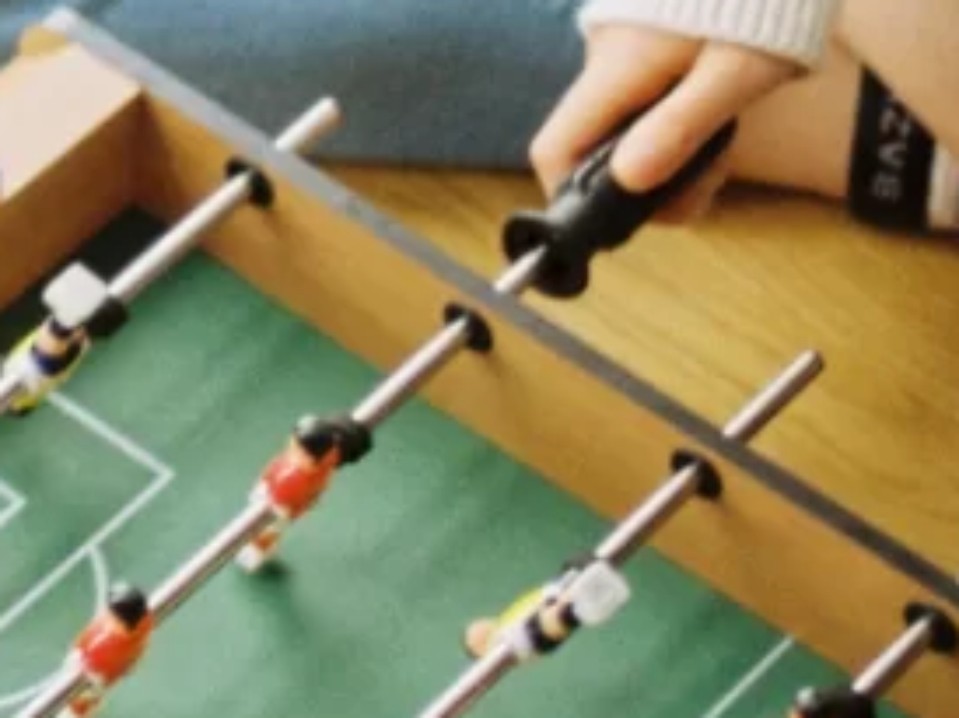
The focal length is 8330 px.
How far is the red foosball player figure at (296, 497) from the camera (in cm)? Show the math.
Edges: (367, 423), (241, 568)
Actual span ≈ 6.9 cm
Apparent span = √((367 − 241)² + (568 − 423)²) = 192 px
Depth = focal length × actual span ÷ apparent span = 8330 × 6.9 ÷ 192 = 299.4 cm
